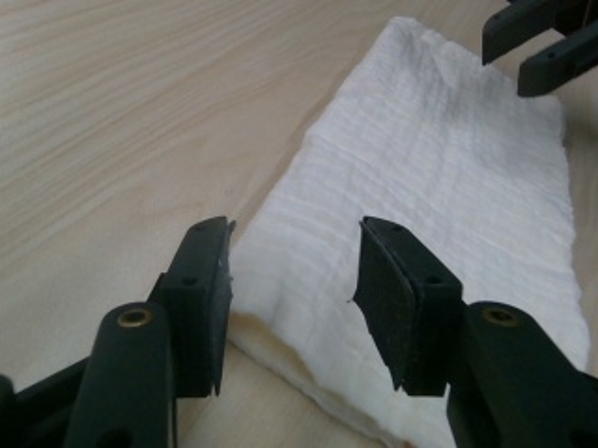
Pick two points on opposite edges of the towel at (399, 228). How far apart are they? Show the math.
Physical span ≈ 15.2 cm
Endpoints: (293, 160), (588, 348)
Span in the image = √((588 − 293)² + (348 − 160)²) = 350 px
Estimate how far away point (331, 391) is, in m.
0.14
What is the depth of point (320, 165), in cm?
19.1
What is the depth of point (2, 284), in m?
0.13
